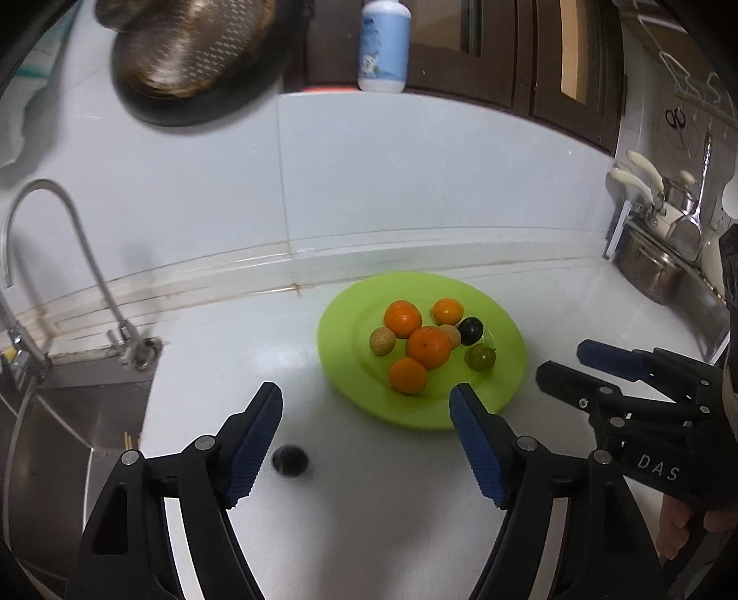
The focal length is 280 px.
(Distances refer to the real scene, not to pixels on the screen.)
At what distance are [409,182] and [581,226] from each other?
1.407ft

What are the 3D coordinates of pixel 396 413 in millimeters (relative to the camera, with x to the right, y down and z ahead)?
(25, 81, 218)

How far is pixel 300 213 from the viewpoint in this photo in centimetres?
32.5

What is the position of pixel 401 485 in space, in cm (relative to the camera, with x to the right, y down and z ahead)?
(2.7, 13.1, 18.6)

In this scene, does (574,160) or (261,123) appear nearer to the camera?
(261,123)

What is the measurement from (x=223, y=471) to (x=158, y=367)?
27.8 cm

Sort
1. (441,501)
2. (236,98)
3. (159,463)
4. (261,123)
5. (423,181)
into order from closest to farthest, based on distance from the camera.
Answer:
(159,463) → (441,501) → (236,98) → (261,123) → (423,181)

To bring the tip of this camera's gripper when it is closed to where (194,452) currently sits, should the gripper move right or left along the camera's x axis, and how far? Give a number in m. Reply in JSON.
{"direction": "left", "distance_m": 0.051}

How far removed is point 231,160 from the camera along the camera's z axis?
0.845ft

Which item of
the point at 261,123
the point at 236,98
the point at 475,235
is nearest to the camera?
the point at 236,98

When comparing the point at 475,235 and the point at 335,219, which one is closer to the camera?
the point at 335,219

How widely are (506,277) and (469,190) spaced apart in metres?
0.150

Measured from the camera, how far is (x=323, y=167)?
295 mm

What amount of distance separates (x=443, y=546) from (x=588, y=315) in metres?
0.392

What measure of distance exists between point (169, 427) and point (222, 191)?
260mm

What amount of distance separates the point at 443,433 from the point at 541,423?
102 mm

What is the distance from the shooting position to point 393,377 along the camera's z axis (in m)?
0.237

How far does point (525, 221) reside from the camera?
16.41 inches

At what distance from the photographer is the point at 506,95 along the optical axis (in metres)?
0.321

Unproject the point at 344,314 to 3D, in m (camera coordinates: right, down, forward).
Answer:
(-0.023, 0.002, 0.309)

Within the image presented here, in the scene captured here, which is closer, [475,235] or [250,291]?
[250,291]

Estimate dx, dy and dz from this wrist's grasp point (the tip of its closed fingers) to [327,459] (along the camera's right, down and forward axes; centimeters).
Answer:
(-3.0, 8.1, 7.3)

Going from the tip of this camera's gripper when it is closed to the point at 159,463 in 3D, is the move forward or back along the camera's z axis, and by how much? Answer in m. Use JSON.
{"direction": "back", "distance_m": 0.068}

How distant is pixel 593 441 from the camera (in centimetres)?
19.6

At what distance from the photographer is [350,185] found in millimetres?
318

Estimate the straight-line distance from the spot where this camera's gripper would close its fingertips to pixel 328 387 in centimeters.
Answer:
13.6

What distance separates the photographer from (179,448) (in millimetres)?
193
